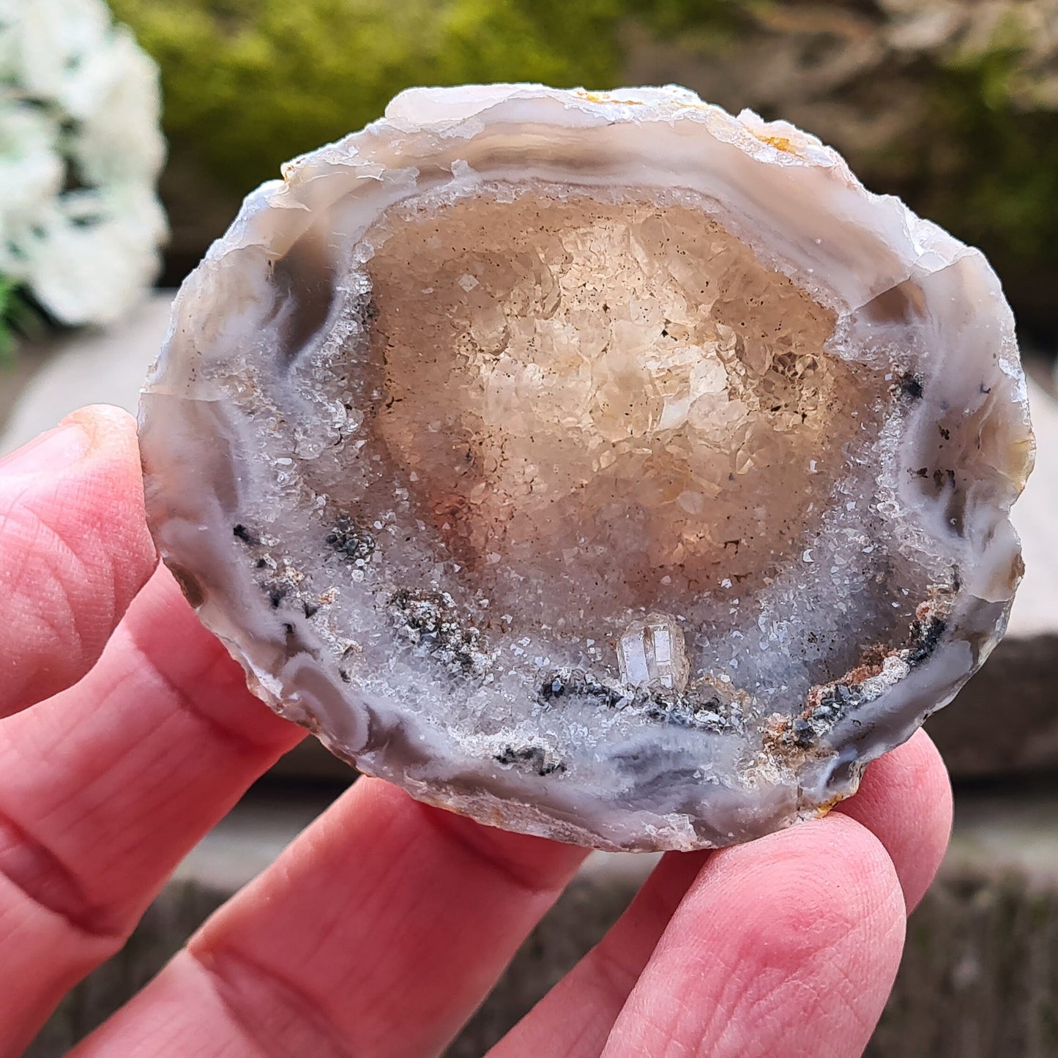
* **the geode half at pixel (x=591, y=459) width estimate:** 7 centimeters.
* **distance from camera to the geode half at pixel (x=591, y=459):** 12 centimeters.
